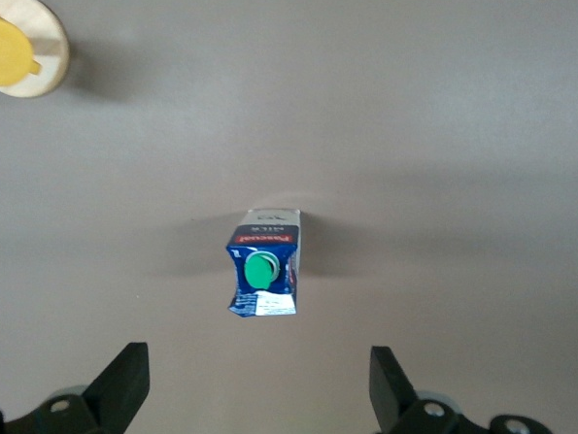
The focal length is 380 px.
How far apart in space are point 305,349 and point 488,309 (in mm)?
290

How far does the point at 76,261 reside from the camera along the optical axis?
1.891ft

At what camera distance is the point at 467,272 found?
567mm

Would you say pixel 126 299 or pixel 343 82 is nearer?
pixel 343 82

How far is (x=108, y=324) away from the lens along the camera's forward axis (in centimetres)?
59.8

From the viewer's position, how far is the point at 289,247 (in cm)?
37.3

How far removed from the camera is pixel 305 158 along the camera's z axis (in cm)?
53.6

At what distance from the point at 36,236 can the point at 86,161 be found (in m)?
0.147

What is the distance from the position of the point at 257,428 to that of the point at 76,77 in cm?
62.0

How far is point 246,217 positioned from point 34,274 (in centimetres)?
36.5

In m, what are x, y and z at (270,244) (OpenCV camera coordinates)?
(-0.018, 0.027, 0.371)

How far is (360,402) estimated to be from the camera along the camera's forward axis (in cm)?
61.9

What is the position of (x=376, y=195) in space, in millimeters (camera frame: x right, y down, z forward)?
(126, -31, 545)

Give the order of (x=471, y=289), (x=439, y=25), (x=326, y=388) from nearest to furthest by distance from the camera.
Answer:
(x=439, y=25) → (x=471, y=289) → (x=326, y=388)

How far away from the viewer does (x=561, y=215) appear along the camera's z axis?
545 millimetres

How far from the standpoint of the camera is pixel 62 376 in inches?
24.43

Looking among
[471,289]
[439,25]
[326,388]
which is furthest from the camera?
[326,388]

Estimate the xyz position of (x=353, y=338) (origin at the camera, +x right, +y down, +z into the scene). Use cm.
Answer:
(10.2, 19.3, 59.4)

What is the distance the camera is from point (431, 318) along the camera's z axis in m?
0.584

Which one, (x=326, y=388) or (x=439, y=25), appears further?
(x=326, y=388)

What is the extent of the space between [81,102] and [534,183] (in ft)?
2.140

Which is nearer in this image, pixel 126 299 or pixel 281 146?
pixel 281 146

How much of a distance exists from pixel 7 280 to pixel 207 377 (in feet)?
1.164
